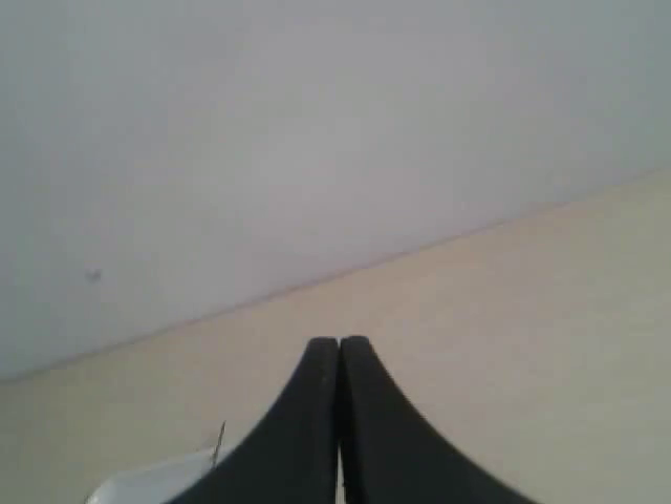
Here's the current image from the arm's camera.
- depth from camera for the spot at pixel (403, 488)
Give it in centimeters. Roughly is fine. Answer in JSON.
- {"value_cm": 6}
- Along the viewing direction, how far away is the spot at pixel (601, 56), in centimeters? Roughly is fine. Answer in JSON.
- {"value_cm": 48}
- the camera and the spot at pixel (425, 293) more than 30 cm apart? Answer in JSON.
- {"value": true}
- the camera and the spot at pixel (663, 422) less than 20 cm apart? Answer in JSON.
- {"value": false}
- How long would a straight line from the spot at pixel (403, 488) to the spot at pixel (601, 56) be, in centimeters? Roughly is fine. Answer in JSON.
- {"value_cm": 52}
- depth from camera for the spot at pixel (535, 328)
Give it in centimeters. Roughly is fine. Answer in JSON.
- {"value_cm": 47}
